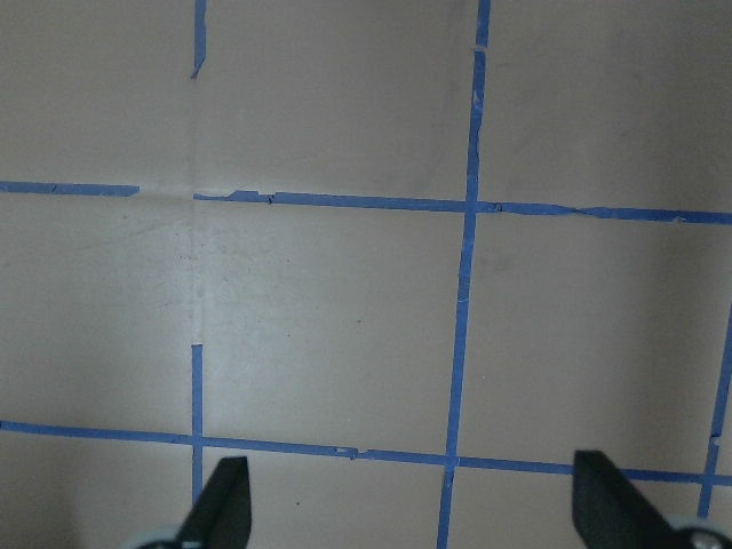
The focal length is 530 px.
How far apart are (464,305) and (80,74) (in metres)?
0.404

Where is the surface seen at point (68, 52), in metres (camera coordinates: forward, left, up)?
(0.475, 0.269, 0.200)

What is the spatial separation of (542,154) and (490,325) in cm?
15.7

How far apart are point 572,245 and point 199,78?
1.182 feet

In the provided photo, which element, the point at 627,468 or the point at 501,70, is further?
the point at 627,468

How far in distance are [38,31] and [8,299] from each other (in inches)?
9.88

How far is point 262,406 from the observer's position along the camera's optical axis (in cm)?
51.1

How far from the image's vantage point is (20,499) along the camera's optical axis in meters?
0.545

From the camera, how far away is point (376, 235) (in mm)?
479

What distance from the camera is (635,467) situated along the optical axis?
0.494 metres

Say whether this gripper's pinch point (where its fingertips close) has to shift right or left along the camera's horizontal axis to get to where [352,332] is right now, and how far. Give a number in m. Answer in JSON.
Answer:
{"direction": "left", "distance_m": 0.026}

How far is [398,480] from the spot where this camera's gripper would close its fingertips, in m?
0.380

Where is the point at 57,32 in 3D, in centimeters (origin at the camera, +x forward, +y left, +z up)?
(47.3, 27.8, 21.7)

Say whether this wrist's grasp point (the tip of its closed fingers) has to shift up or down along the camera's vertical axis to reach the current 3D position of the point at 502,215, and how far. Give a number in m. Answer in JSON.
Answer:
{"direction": "up", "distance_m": 0.110}

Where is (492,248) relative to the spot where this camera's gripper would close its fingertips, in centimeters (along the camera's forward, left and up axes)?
(31.4, -9.9, 8.1)

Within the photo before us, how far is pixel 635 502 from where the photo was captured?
11.6 centimetres

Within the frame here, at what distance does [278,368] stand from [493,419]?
8.16 inches

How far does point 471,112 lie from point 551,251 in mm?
140

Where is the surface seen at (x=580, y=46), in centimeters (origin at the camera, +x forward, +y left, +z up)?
(44.4, -17.7, 19.1)

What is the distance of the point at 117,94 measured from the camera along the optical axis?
0.477 metres

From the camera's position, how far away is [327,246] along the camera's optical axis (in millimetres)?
484

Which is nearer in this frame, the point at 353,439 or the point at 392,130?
the point at 392,130

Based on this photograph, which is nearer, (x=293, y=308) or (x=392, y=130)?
(x=392, y=130)

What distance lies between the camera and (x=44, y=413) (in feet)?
1.735

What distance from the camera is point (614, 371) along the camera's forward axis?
0.482 meters
